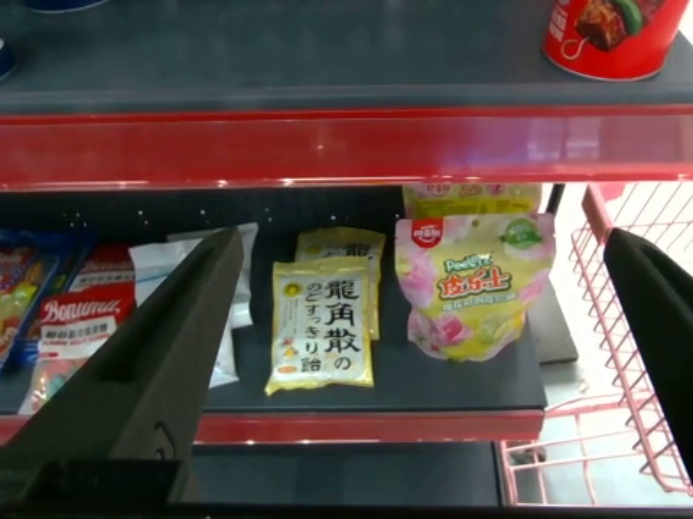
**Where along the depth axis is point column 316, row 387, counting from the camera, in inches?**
23.9 in

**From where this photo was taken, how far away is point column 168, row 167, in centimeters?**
26.1 cm

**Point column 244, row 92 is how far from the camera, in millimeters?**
254 mm

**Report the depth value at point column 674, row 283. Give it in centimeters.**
9.8 cm

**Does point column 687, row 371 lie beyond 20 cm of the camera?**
no

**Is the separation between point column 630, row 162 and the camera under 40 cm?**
yes

